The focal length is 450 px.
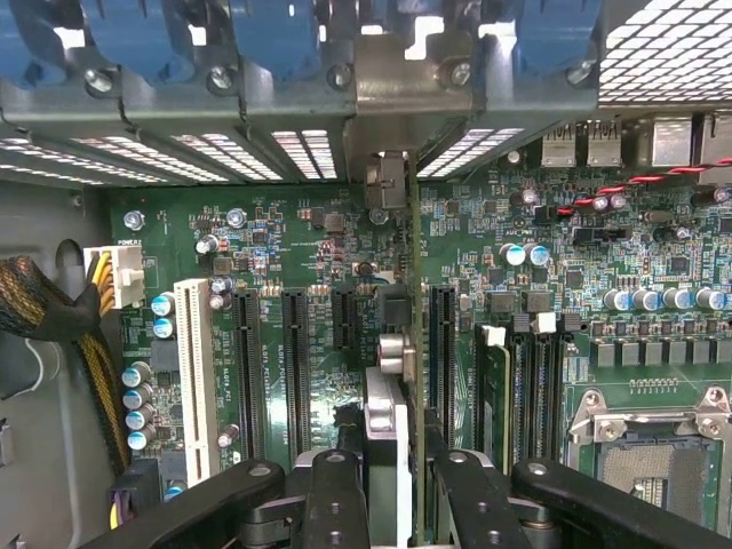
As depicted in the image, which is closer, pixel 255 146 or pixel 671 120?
pixel 255 146

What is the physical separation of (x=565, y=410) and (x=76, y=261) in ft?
0.698

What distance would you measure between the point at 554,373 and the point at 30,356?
0.638 feet

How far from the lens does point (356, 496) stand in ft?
0.286

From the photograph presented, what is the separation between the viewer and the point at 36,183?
0.480 feet

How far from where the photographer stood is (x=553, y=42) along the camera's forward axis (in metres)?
0.067

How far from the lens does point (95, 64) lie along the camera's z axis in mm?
74

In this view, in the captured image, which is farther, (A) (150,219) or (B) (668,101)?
(A) (150,219)

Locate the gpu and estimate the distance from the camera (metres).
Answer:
(387,418), 0.128 metres

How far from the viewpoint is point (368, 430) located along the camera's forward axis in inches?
4.90

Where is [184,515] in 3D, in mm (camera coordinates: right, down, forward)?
(-33, 43, 81)

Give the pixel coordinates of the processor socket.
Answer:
[652,458]

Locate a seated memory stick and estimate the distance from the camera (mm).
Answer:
(494, 389), 174 mm

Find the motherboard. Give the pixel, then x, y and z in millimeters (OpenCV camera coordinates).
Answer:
(287, 246), at (-32, -14, 186)

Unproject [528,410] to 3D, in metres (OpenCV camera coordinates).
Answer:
(0.071, 0.056, 0.194)

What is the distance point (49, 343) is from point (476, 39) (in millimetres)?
153

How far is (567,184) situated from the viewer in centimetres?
18.7

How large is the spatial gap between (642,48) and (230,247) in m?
0.151

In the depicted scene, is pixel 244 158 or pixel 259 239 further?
pixel 259 239

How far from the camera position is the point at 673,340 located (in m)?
0.194

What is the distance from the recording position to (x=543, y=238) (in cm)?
18.9
